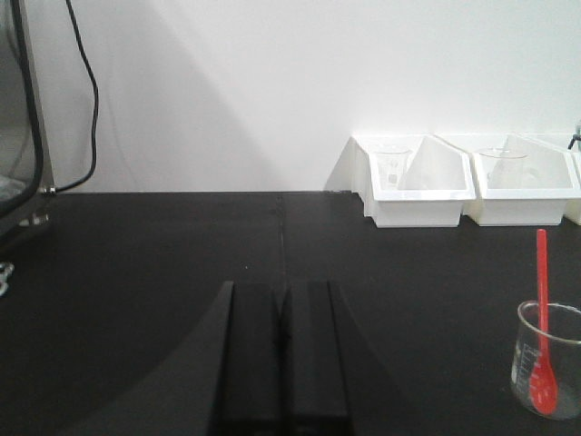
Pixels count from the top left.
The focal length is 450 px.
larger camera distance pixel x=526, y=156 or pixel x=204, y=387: pixel x=526, y=156
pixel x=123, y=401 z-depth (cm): 6.9
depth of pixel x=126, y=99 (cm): 84.0
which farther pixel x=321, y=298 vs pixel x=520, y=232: pixel x=520, y=232
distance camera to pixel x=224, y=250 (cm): 62.8
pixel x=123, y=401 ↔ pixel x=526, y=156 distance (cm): 86.5
